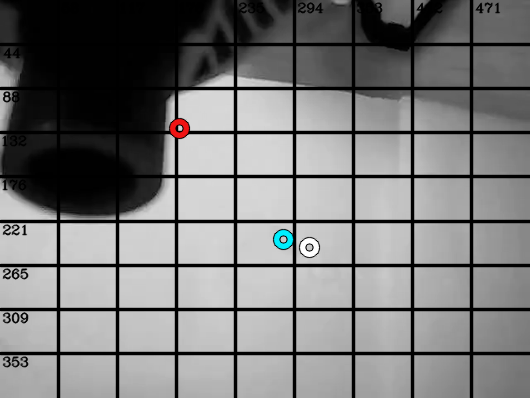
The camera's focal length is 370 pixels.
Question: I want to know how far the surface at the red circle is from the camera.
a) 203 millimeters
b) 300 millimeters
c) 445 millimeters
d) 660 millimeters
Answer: a)

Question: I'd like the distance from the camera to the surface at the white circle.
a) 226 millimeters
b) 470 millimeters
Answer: a)

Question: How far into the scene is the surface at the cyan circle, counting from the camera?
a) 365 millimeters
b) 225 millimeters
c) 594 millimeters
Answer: b)

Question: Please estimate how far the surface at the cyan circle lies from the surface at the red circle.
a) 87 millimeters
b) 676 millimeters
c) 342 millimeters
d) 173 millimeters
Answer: a)

